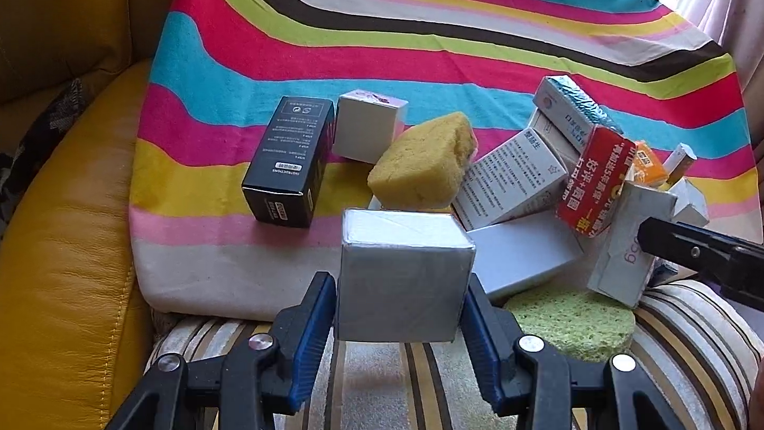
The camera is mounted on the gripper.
Question: After a 90-degree counterclockwise rotation of the image, is the green sponge at 586,324 positioned above or below the yellow sponge at 419,174?
Answer: Above.

Question: Would taping a card over the left half of the image leave the green sponge at 586,324 mostly uncovered?
Answer: Yes.

